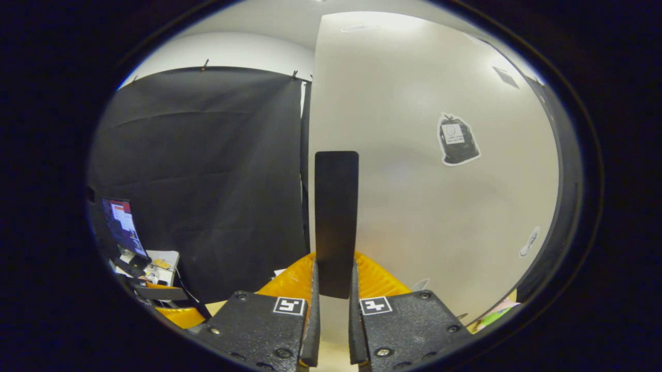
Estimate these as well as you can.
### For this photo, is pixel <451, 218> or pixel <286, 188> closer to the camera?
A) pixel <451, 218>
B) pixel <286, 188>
A

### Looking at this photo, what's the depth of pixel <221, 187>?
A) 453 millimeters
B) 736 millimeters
A

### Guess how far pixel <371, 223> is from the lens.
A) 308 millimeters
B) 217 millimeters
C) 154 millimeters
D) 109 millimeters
C

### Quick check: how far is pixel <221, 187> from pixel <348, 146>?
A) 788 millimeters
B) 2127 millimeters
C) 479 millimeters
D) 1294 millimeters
C

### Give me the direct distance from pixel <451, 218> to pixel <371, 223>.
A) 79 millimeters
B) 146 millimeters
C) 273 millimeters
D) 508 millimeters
A

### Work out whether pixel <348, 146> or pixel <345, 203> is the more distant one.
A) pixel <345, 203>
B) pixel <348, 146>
B

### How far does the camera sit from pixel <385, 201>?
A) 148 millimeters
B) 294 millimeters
A

